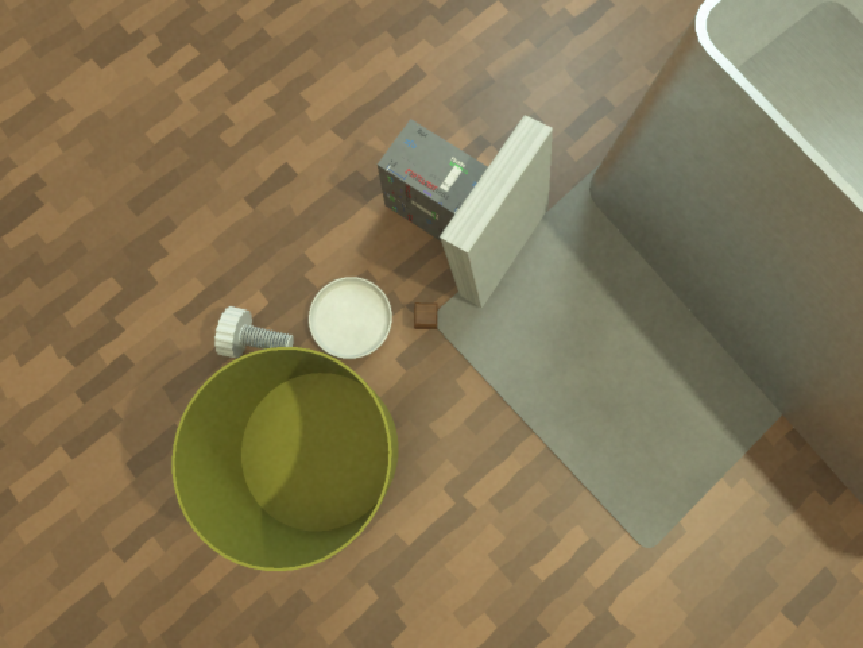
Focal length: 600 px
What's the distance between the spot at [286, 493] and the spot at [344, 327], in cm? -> 14
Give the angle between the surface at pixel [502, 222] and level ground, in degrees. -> 79
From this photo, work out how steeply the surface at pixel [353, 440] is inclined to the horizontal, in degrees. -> 0
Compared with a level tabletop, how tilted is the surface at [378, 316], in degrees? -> 0
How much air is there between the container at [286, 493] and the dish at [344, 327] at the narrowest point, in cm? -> 1
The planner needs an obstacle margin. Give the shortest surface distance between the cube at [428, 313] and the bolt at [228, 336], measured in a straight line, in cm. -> 9
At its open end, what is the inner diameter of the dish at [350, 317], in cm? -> 6
